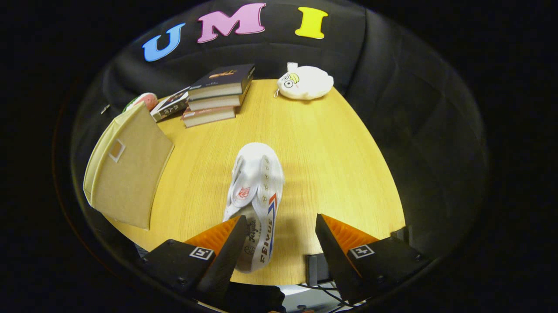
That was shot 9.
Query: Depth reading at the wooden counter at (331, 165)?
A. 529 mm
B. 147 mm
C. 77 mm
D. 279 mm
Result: D.
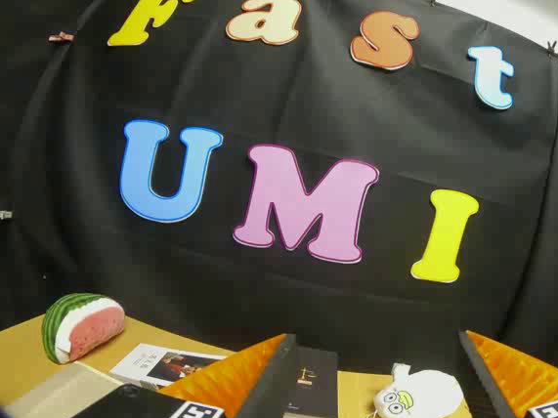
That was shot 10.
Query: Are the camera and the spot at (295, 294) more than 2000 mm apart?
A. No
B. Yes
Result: A.
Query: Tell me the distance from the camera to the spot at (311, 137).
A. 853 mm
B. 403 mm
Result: A.
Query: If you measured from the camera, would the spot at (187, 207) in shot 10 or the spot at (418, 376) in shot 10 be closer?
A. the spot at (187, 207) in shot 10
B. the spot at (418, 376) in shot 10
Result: B.
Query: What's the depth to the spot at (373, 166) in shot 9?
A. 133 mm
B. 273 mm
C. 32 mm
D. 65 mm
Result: B.
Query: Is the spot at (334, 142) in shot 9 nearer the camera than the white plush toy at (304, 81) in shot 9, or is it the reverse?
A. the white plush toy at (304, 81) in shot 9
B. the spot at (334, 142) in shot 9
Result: B.
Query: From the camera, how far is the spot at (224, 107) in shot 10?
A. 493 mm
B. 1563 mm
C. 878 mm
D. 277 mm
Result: C.
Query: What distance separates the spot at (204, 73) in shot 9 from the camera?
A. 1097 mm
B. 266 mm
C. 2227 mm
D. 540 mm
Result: D.
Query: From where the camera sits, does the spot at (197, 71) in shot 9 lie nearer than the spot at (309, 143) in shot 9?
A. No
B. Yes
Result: A.
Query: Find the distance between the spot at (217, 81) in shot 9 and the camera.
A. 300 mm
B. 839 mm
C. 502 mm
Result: A.
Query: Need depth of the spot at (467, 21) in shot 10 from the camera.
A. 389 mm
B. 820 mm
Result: B.
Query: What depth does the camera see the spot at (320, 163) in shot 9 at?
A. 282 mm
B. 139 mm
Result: A.
